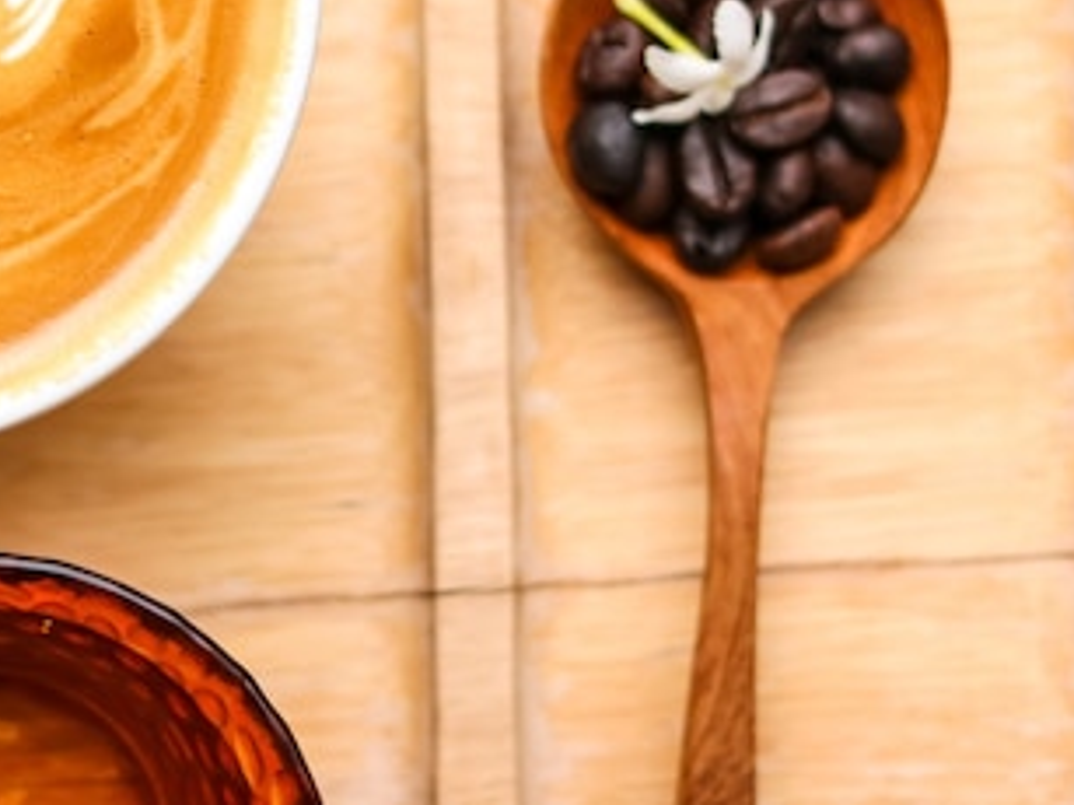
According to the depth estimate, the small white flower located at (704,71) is 430 mm from the camera.
